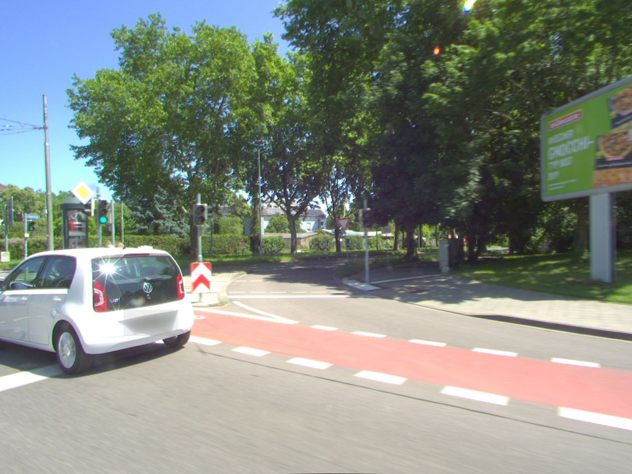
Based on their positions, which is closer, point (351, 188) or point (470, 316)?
point (470, 316)

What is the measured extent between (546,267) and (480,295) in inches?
240

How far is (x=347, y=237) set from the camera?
7459 cm

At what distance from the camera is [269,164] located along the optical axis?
36.3 meters

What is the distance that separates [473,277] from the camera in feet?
48.5

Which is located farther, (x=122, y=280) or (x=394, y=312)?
(x=394, y=312)

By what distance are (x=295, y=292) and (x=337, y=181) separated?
41.8 m

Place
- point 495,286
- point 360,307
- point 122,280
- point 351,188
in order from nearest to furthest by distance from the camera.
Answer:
point 122,280 → point 360,307 → point 495,286 → point 351,188

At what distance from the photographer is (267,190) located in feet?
142

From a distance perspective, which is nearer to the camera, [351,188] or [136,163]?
[136,163]

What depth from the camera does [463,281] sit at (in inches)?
568

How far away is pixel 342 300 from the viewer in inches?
456

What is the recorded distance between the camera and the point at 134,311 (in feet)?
15.6

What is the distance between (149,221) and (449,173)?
4638 cm

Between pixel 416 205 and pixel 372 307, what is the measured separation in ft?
28.1

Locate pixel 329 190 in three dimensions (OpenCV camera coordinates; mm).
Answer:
(1877, -5879, 51256)

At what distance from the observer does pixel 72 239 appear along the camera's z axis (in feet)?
89.0

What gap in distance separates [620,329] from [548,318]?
1.32m

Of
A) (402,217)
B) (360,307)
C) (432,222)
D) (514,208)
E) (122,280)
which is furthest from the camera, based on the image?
(514,208)

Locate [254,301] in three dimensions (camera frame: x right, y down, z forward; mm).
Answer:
(-1665, 1717, 10745)

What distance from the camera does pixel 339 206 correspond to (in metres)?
57.6

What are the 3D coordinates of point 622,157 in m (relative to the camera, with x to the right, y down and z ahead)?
(8.21, -2.06, 10.06)

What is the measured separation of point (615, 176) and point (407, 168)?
34.1ft
